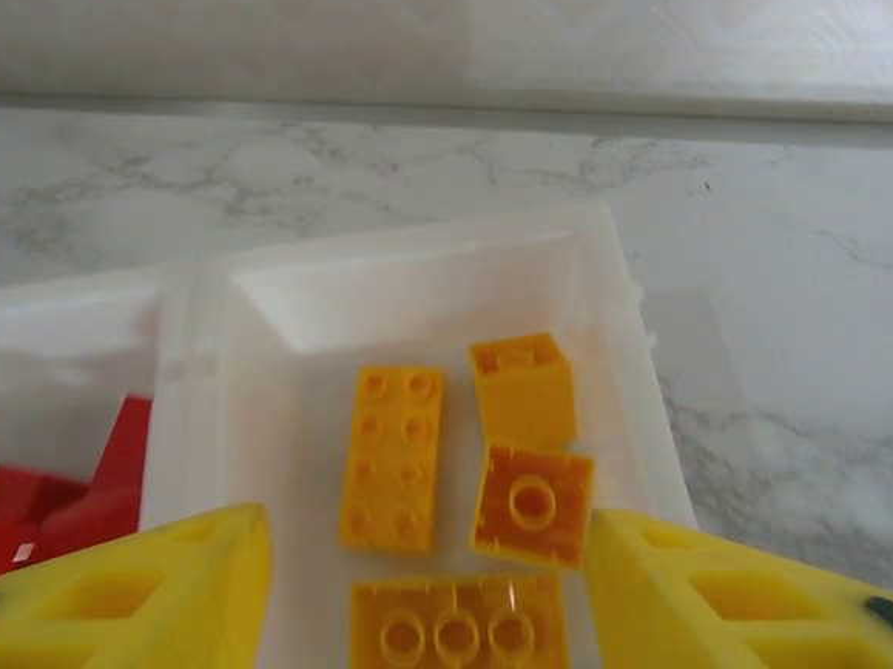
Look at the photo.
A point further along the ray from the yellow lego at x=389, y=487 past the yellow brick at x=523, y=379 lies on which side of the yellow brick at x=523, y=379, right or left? right
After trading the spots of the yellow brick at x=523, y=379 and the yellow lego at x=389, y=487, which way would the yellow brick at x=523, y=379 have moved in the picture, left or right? left
